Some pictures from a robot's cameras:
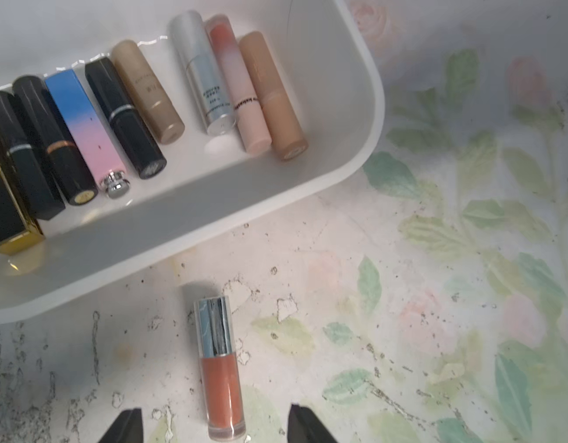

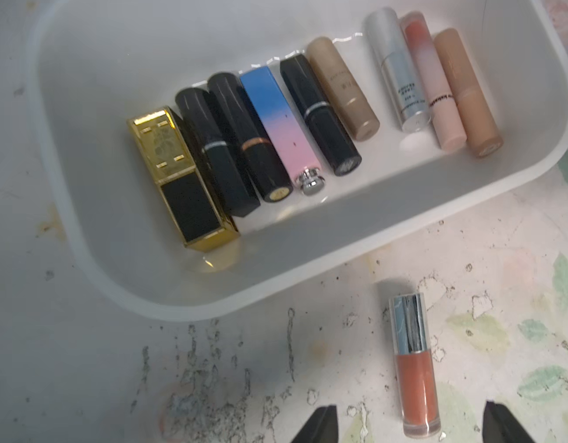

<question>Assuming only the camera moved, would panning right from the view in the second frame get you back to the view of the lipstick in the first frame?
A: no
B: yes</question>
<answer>B</answer>
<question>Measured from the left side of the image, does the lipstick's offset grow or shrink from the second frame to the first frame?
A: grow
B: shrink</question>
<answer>B</answer>
